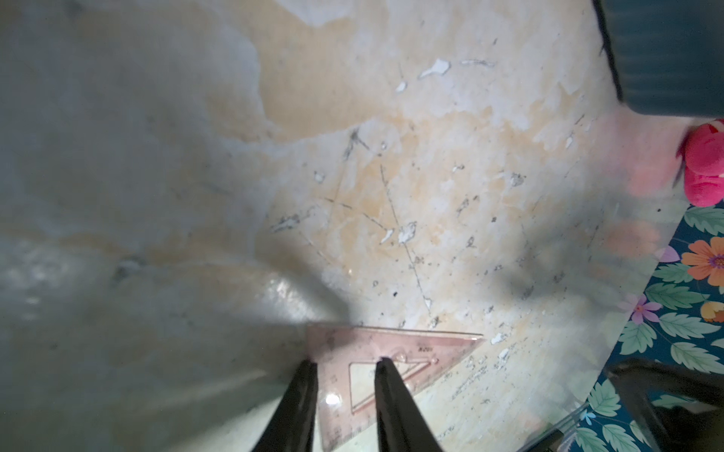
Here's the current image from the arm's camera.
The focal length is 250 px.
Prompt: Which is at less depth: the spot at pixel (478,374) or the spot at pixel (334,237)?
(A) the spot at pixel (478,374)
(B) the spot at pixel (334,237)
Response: (B)

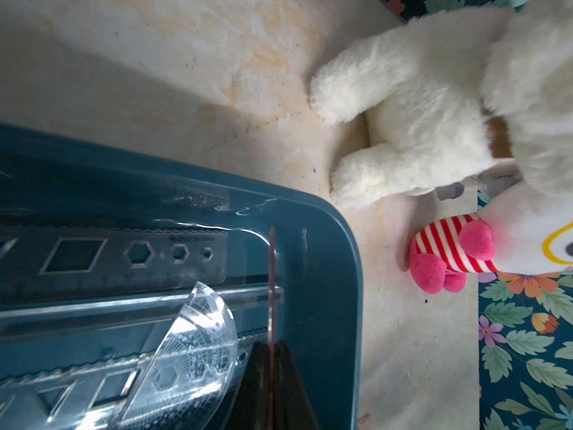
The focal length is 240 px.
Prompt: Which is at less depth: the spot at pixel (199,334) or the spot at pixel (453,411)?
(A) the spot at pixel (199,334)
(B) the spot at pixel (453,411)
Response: (A)

